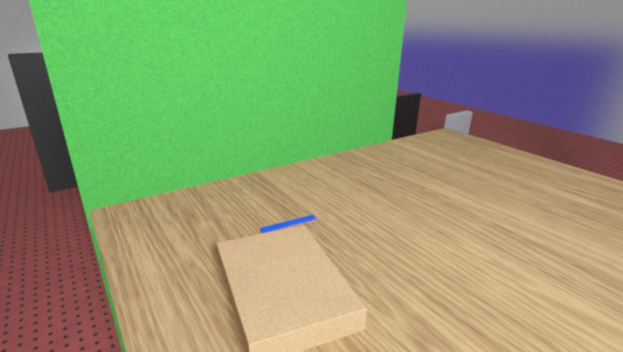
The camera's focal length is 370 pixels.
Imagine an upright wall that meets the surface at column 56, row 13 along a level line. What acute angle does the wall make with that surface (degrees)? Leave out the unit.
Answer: 0
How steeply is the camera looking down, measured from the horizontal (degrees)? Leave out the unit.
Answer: 24
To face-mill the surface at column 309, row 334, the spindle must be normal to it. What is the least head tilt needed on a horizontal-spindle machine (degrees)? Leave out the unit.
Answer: 0
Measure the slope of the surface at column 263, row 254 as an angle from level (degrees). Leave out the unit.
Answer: 0
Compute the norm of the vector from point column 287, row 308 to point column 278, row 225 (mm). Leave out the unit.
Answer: 239
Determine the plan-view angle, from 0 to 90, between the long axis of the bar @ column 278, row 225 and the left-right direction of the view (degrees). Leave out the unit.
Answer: 28
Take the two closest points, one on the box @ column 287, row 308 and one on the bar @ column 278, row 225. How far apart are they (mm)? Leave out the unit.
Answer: 54
